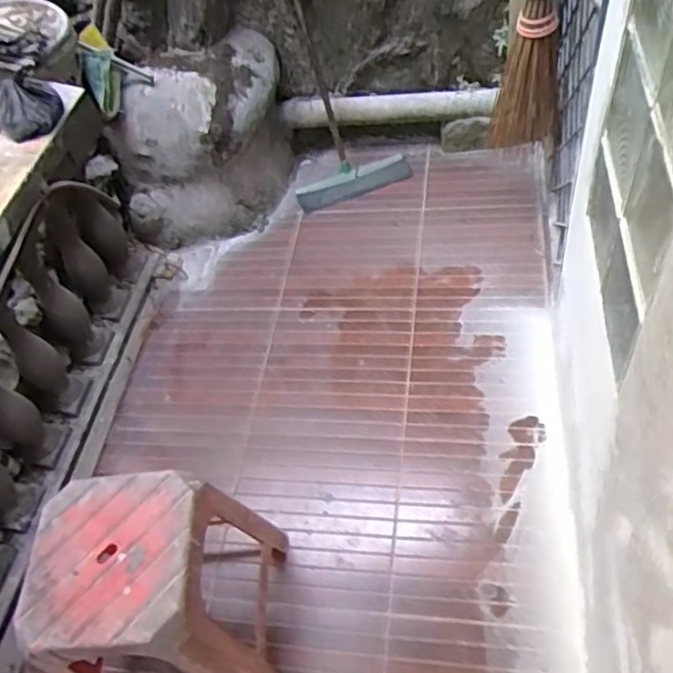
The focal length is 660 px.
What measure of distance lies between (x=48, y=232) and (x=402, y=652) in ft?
4.127

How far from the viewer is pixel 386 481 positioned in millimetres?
1566

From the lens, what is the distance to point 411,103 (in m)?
2.061

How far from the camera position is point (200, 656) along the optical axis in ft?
3.500

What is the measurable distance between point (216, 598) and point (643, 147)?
4.034 feet

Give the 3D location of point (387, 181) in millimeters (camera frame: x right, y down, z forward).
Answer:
(164, -503, 2108)

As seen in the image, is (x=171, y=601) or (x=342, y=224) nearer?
(x=171, y=601)

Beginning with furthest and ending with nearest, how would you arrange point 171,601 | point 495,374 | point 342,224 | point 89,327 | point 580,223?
point 342,224, point 89,327, point 495,374, point 580,223, point 171,601

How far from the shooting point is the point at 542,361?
1648 millimetres

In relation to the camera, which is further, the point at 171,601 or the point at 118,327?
the point at 118,327

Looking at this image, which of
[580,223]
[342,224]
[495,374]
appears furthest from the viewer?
[342,224]

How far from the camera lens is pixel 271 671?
4.577ft

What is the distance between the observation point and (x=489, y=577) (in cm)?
138.1

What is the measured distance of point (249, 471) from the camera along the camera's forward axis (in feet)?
5.467

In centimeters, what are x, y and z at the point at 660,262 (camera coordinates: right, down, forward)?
(38.7, -8.9, 77.2)

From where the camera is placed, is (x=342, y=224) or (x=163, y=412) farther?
(x=342, y=224)

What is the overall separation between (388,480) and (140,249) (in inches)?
41.53

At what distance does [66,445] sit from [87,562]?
2.350ft

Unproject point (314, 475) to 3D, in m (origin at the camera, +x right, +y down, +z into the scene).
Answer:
(-0.054, 0.340, 1.624)

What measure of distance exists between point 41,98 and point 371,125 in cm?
100.1

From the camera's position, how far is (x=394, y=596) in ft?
4.712

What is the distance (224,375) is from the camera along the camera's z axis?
1799 mm

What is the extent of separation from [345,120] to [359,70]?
0.157 meters
